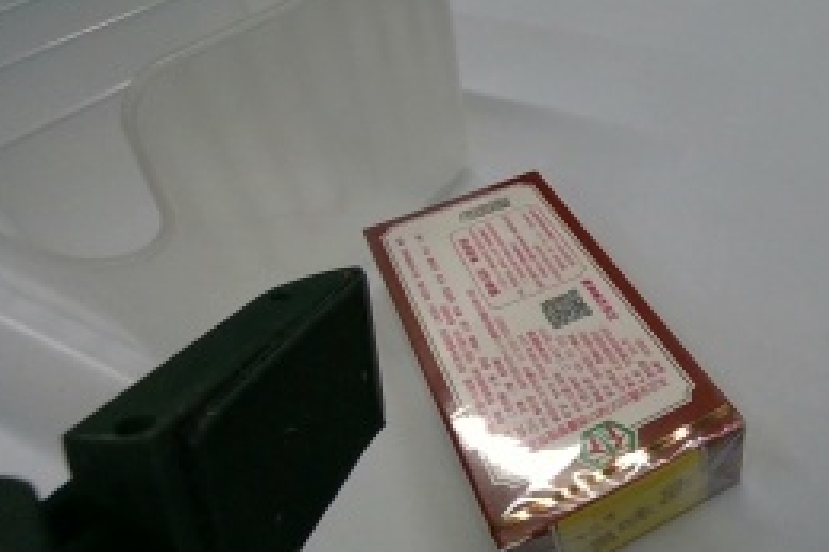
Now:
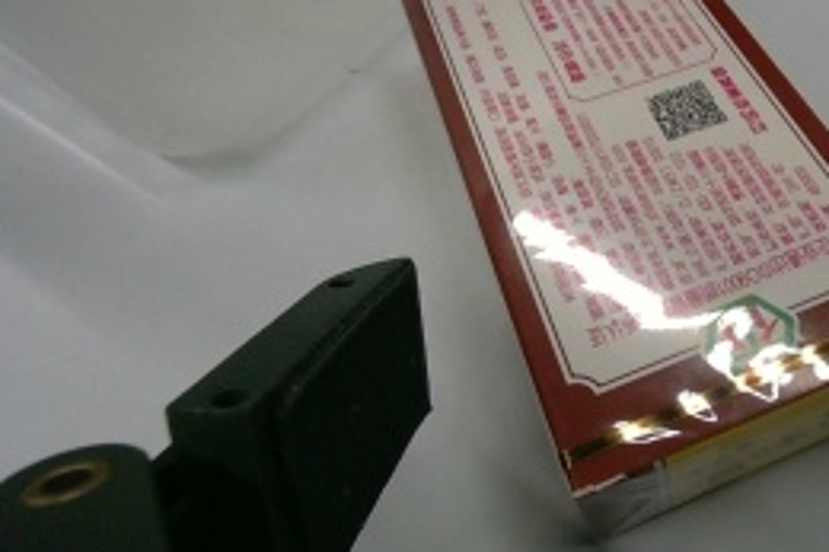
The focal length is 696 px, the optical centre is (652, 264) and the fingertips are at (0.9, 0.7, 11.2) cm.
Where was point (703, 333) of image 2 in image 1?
[578, 446]
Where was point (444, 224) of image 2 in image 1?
[404, 398]
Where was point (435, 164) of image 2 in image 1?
[395, 356]
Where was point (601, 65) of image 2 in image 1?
[509, 283]
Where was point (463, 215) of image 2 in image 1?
[419, 388]
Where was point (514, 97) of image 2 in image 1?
[452, 308]
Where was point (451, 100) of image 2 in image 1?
[408, 312]
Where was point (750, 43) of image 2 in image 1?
[608, 262]
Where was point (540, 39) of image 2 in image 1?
[467, 268]
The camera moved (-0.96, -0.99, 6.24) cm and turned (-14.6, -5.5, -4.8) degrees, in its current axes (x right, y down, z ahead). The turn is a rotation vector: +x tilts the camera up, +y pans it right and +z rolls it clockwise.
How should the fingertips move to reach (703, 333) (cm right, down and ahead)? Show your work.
Match in image 1: (578, 446)
Lens distortion: small
With the camera's turn undone = (578, 446) rotated by (14.6, 5.5, 4.8) degrees = (640, 260)
Shift in y = 260 - 333 = -73 px
Pixels from centre = 260 - 264 = -4 px
Depth = (focal length · move down - pixels from centre · move ahead) / shift = (696 · (-0.99) - (-4) · 6.24) / (-73) = (-689.04 - (-24.96)) / (-73) = -664.08 / (-73) = 9.1 cm
Right of the camera = (x - centre x) · depth / focal length = (703 - 652) · 9.1 / 696 = 0.7 cm
Down from the camera = (y - centre y) · depth / focal length = (333 - 264) · 9.1 / 696 = 0.9 cm
Offset = (right, down, depth) - fingertips = (0.7, 0.9, 9.1) - (0.9, 0.7, 11.2) = (-0.2, 0.2, -2.1) cm
Would the fingertips close on that exact spot? yes
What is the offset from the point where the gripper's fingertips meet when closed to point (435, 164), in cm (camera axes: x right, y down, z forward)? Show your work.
Match in image 1: (395, 356)
Lens distortion: small
With the camera's turn undone = (395, 356) rotated by (14.6, 5.5, 4.8) degrees = (469, 159)
Shift in x = 469 - 435 = 34 px
Pixels from centre = 469 - 652 = -183 px
Depth = (focal length · move right - pixels from centre · move ahead) / shift = (696 · (-0.96) - (-183) · 6.24) / 34 = (-668.16 - (-1141.92)) / 34 = 473.76 / 34 = 13.9 cm
Right of the camera = (x - centre x) · depth / focal length = (435 - 652) · 13.9 / 696 = -4.3 cm
Down from the camera = (y - centre y) · depth / focal length = (164 - 264) · 13.9 / 696 = -2.0 cm
Offset = (right, down, depth) - fingertips = (-4.3, -2.0, 13.9) - (0.9, 0.7, 11.2) = (-5.2, -2.7, 2.7) cm
Would the fingertips close on that exact spot? no
